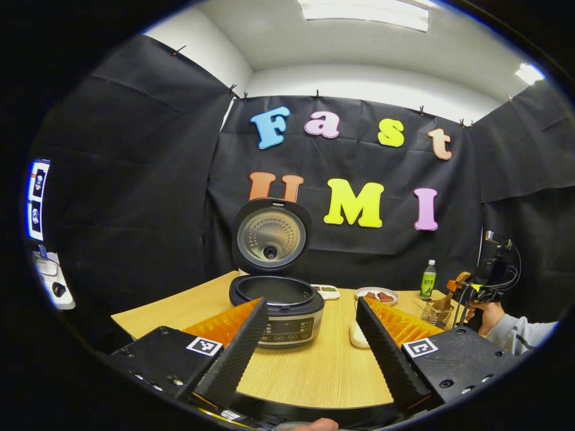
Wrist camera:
Prompt: What's the depth of the spot at pixel (x=390, y=262) in this frame in mm? Roughly is fine. Just the number.
Response: 1024

Prompt: What's the z-distance of the rice cooker at (x=288, y=314) from the camera in mm? Roughly is fine. Just the number.
Response: 354

Prompt: Checking: how far is the rice cooker at (x=288, y=314) from the spot at pixel (x=214, y=102) in mm? Roughly is fine. Just the number.
Response: 1449

Prompt: how far away is the spot at pixel (x=393, y=87) from the spot at pixel (x=320, y=221)
Report lengths in mm. Roughly is fine. Just the number.
Response: 1459

Prompt: Judging from the image, how far is the spot at pixel (x=390, y=262) from the spot at pixel (x=244, y=145) in mm? Roughly is fine. Just the number.
Response: 1286

Prompt: I'm checking: the spot at pixel (x=214, y=102) further than 2000 millimetres from the camera? Reply YES or NO.
Response: NO

Prompt: I want to know how far the spot at pixel (x=418, y=291) is from the camera. Report lengths in mm. Roughly is fine. Just the number.
Response: 783

